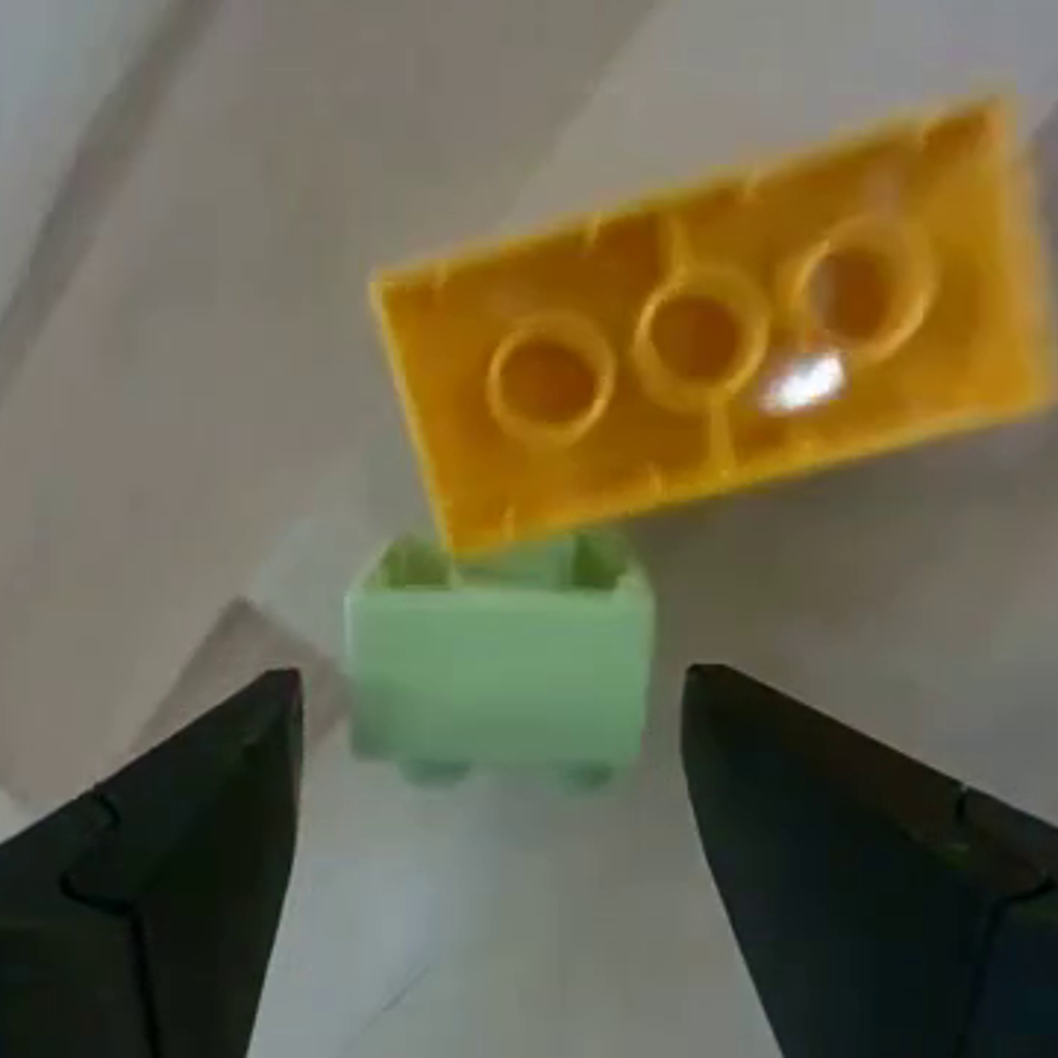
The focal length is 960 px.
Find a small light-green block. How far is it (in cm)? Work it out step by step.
Location: (501, 662)
Endpoints: (348, 658), (650, 658)
Size in pixels = 650 - 348 = 302 px
True size ≈ 3.2 cm
Distance from the camera = focal length × true size / size in pixels = 960 × 3.2 / 302 = 10.2 cm
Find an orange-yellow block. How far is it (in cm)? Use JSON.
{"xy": [730, 324], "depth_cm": 10.0}
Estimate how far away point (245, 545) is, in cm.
13.5
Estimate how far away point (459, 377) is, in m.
0.103
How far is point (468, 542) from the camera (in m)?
0.105
